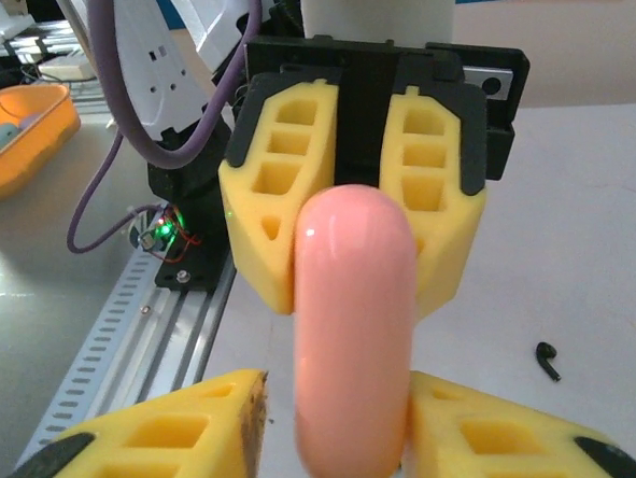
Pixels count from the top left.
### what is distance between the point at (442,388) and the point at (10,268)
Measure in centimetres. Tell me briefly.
As the crow flies, the point at (442,388) to the point at (10,268) is 59 centimetres.

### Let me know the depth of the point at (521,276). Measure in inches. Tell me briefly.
The z-distance from the camera to the point at (521,276) is 16 inches.

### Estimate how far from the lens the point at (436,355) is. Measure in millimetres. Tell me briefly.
In this image, the depth of the point at (436,355) is roughly 364 millimetres.

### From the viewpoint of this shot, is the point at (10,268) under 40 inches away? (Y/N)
Y

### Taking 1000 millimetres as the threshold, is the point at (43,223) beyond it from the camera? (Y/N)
N

